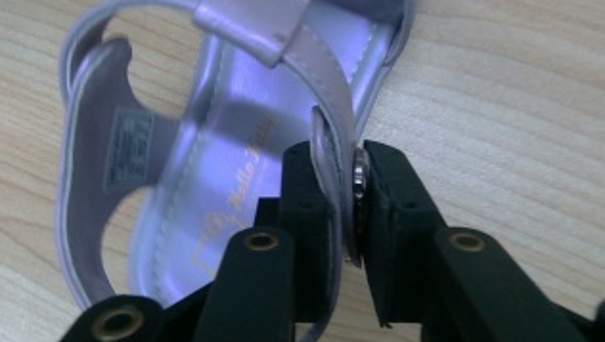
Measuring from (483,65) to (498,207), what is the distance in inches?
1.83

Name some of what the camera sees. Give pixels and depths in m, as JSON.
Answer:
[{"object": "lilac sandal", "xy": [236, 111], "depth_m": 0.118}]

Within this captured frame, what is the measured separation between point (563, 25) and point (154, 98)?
5.47 inches

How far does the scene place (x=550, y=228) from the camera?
0.433 feet

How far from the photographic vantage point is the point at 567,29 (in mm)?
135

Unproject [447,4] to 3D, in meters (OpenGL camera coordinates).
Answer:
(0.049, 0.056, -0.136)

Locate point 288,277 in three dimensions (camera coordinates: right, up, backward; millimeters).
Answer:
(-2, -16, -63)

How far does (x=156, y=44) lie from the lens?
138 millimetres

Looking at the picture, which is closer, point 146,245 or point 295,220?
point 295,220

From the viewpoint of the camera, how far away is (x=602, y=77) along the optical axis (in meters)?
0.134

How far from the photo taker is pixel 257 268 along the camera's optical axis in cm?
6.5

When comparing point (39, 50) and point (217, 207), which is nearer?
point (217, 207)

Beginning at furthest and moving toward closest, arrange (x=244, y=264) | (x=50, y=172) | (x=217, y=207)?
(x=50, y=172)
(x=217, y=207)
(x=244, y=264)

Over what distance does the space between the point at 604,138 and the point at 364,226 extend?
0.097 meters

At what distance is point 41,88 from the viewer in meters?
0.139

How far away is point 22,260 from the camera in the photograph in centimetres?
13.5

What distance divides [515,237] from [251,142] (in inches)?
3.48

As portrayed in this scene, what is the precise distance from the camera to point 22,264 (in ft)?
0.444
